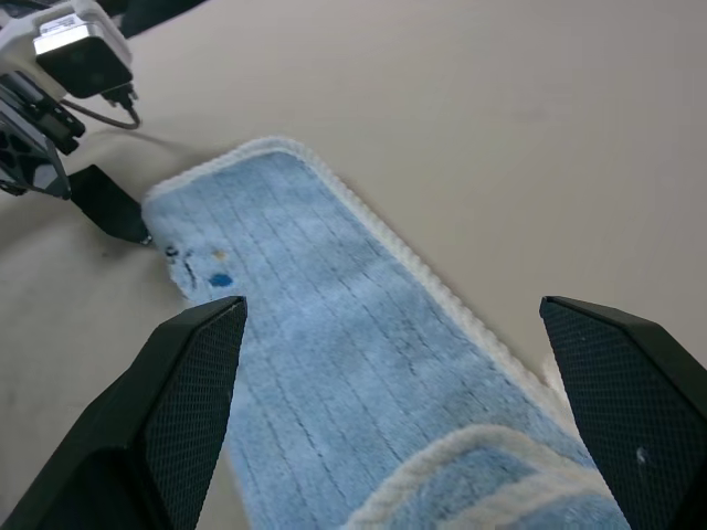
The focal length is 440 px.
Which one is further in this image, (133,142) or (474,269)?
(133,142)

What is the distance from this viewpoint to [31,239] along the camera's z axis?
287 mm

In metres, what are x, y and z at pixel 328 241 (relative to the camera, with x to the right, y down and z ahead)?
(-0.010, -0.012, 0.224)

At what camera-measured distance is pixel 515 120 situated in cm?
26.1

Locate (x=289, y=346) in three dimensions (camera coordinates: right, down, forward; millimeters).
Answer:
(-25, 35, 186)

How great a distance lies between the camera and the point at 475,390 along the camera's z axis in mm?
154

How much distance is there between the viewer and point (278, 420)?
16.4cm

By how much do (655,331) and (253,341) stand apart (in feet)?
0.499

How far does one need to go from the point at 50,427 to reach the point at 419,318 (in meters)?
0.170

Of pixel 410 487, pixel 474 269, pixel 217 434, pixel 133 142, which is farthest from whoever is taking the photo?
pixel 133 142

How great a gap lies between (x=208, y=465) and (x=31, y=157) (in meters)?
0.214

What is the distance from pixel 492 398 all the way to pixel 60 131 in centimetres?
26.7

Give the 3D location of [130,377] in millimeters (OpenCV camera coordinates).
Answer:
(-33, 17, 65)

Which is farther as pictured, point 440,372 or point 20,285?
point 20,285

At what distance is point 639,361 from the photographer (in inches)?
2.71

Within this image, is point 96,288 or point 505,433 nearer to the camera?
point 505,433

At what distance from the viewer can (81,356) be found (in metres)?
0.214

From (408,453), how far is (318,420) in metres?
0.035

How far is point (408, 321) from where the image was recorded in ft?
0.596

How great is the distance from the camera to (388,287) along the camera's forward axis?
196mm

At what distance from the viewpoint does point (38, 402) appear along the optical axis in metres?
0.201

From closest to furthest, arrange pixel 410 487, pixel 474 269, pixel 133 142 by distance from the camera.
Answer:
pixel 410 487 → pixel 474 269 → pixel 133 142

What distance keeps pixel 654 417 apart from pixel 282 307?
0.156 metres
